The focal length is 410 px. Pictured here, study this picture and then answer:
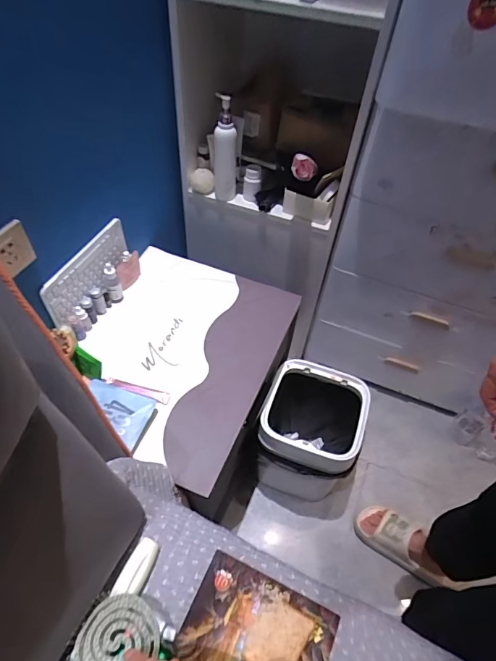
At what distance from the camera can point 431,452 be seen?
1.162 meters

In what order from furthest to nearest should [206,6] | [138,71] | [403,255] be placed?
[403,255] > [206,6] > [138,71]

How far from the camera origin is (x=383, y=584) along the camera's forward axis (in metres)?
0.935

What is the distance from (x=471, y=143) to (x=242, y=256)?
0.597 m

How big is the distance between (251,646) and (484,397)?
15.20 inches

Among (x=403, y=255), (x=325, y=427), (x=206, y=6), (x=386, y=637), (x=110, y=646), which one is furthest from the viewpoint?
(x=325, y=427)

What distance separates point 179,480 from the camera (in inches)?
25.69

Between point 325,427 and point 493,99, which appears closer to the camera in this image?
point 493,99

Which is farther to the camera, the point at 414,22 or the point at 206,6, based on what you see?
the point at 206,6

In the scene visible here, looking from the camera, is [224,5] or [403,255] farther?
[403,255]

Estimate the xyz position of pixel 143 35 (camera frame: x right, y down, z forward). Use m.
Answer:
(-0.130, -0.363, 0.523)

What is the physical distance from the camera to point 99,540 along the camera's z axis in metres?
0.429

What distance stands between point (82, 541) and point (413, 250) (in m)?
0.832

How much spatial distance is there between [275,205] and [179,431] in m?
0.589

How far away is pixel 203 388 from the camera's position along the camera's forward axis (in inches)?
30.25

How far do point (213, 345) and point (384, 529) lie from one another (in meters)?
0.604

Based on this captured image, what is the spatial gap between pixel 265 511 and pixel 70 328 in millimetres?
660

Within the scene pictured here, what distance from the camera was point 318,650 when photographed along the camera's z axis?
45.4cm

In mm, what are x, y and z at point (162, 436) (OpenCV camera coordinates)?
(-152, 188, 701)

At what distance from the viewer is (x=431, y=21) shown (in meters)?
0.646

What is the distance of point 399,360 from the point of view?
3.835 ft

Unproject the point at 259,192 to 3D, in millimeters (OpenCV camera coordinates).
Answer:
(27, -340, 1032)

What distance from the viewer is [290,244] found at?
1.061 metres
